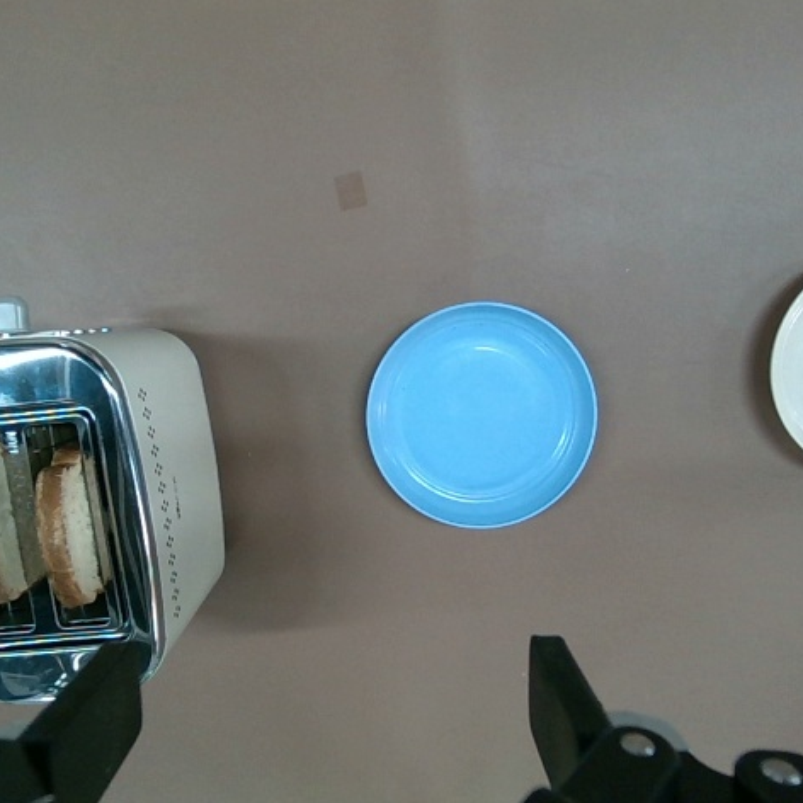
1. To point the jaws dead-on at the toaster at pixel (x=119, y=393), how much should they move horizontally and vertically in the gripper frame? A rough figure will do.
Left 16 centimetres and up 4 centimetres
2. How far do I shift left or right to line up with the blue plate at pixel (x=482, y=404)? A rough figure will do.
Right 10 centimetres
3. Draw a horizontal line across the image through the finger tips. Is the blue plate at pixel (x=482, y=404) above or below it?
Above
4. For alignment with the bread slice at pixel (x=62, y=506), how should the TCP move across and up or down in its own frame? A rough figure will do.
Left 18 centimetres and down 2 centimetres
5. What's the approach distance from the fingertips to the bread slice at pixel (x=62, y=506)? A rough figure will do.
23 centimetres
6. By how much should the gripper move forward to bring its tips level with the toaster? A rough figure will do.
26 centimetres
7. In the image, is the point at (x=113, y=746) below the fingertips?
Yes
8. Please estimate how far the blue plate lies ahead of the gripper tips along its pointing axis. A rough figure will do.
42 centimetres
